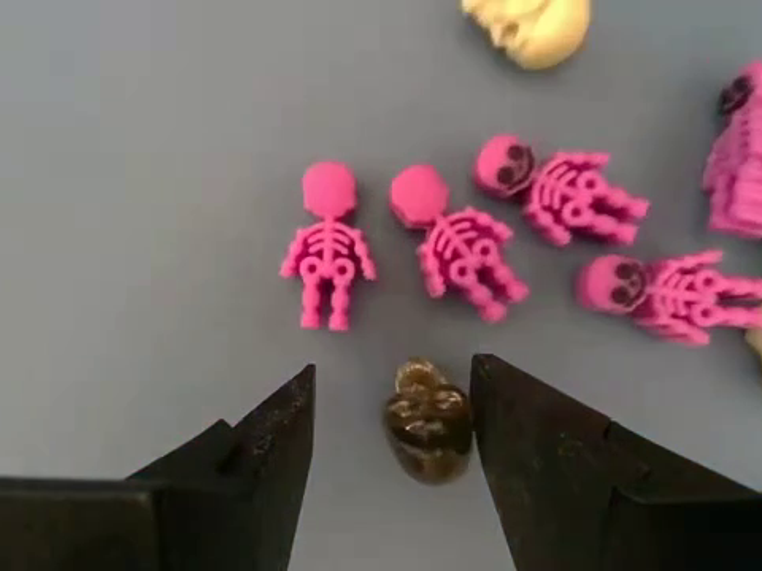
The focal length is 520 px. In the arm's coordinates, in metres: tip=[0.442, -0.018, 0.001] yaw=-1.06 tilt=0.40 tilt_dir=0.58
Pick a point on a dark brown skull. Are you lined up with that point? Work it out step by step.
Dark brown skull: at (426, 421)
Going straight down, the gripper lands at: (380, 379)
Offset right in the image ≈ 0.008 m
Offset up in the image ≈ -0.006 m
Image right, in the arm's axes = (cos(yaw), sin(yaw)) = (cos(-1.06), sin(-1.06)) = (0.489, -0.872)
Image up, in the arm's axes = (-sin(yaw), cos(yaw)) = (0.872, 0.489)
Move = offset right * image right + offset up * image up = 0.008 * (0.489, -0.872) + (-0.006) * (0.872, 0.489) = (-0.001, -0.010) m
Goal = tip + move = (0.442, -0.018) + (-0.001, -0.010) = (0.441, -0.028) m
Distance to move = sqrt((-0.001)^2 + (-0.010)^2) = 0.010 m
Lined up (within 0.02 m)? 0.010 < 0.02, so yes
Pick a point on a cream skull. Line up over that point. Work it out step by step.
Cream skull: at (529, 29)
Going straight down, the gripper lands at: (380, 379)
Offset right in the image ≈ 0.029 m
Offset up in the image ≈ 0.071 m
Image right, in the arm's axes = (cos(yaw), sin(yaw)) = (cos(-1.06), sin(-1.06)) = (0.489, -0.872)
Image up, in the arm's axes = (-sin(yaw), cos(yaw)) = (0.872, 0.489)
Move = offset right * image right + offset up * image up = 0.029 * (0.489, -0.872) + 0.071 * (0.872, 0.489) = (0.076, 0.009) m
Goal = tip + move = (0.442, -0.018) + (0.076, 0.009) = (0.518, -0.009) m
Distance to move = sqrt(0.076^2 + 0.009^2) = 0.077 m
Lined up before moving (within 0.02 m)? 0.077 >= 0.02, so no
